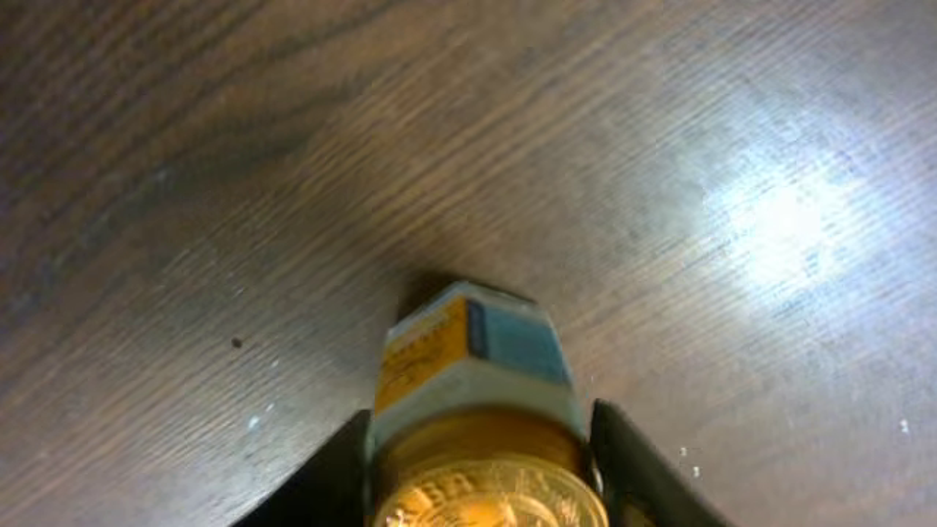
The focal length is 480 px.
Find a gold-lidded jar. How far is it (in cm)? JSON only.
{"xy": [476, 445], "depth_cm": 7.2}
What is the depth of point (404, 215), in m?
0.104
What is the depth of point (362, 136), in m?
0.097
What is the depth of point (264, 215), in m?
0.103
